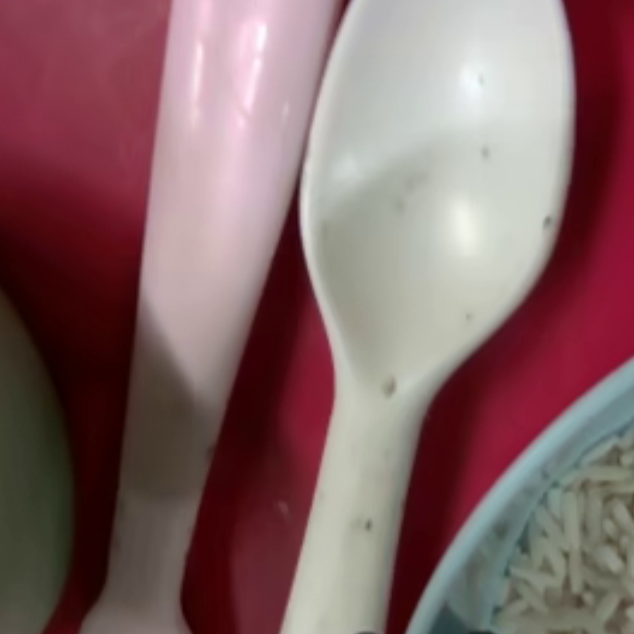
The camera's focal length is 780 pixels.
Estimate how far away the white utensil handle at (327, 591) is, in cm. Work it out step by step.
True size: about 1.4 cm
Edges: (294, 583), (385, 605)
Size in the image = sqrt((385 - 294)^2 + (605 - 583)^2) = 94 px
Distance = focal length * true size / size in the image = 780 * 1.4 / 94 = 11.6 cm
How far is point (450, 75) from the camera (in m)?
0.091
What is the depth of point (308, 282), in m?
0.111
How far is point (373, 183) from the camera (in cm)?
9.8
